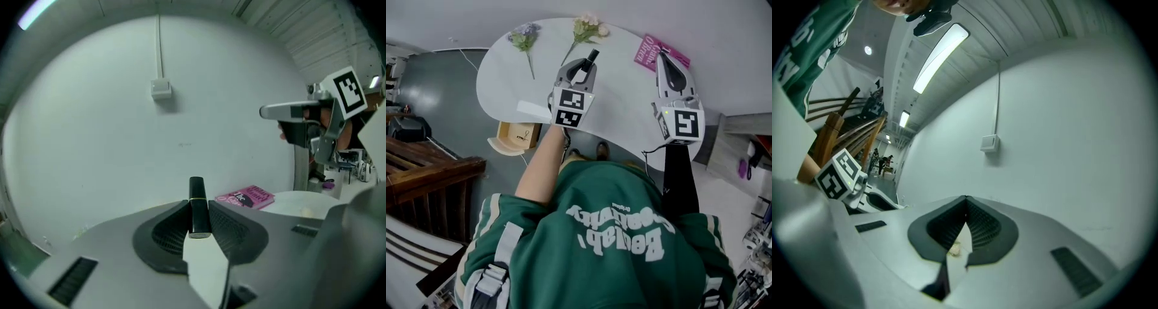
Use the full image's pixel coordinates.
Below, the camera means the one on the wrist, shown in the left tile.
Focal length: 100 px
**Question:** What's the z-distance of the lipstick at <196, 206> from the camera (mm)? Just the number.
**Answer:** 112

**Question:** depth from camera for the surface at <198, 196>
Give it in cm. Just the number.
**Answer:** 12.0

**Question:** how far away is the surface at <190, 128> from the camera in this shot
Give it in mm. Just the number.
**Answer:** 436

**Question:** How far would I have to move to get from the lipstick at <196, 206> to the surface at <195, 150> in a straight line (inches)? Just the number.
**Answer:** 13.5

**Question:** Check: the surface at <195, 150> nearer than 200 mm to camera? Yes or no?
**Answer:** No.

